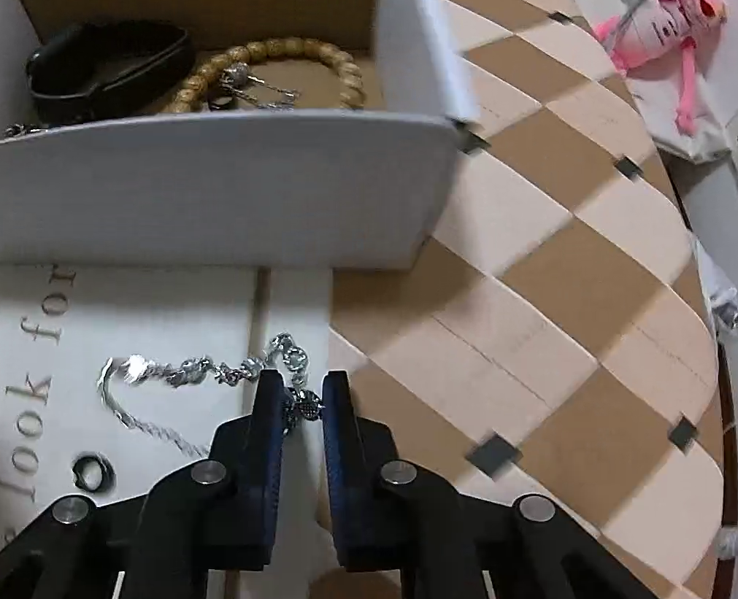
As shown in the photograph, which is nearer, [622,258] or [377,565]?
[377,565]

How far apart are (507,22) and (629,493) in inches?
9.49

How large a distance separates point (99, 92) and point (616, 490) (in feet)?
0.795

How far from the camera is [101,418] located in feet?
0.391

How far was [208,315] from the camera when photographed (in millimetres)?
136

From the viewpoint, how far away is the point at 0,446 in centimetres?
10.9

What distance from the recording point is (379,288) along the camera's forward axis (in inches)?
5.78

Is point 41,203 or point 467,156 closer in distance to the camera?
point 41,203

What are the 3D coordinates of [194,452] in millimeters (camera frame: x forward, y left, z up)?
(121, 50, -46)

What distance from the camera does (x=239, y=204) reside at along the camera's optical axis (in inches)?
4.25

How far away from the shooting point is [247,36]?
0.174 meters

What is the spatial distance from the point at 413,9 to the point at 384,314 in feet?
0.309

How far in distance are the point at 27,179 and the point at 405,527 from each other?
0.116 meters

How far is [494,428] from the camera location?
134 millimetres

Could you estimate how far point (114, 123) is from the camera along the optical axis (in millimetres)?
75

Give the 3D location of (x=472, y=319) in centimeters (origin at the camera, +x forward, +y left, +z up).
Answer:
(14.6, -3.4, -0.7)

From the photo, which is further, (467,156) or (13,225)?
(467,156)

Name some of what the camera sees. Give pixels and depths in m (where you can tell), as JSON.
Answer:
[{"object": "silver chain", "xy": [187, 373]}, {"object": "black band", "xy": [107, 66]}, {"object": "small dark ring", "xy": [90, 473]}, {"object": "white cardboard box", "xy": [174, 189], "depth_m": 0.099}, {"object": "pink plush toy", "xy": [663, 15]}, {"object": "wooden bead bracelet", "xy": [285, 66]}]
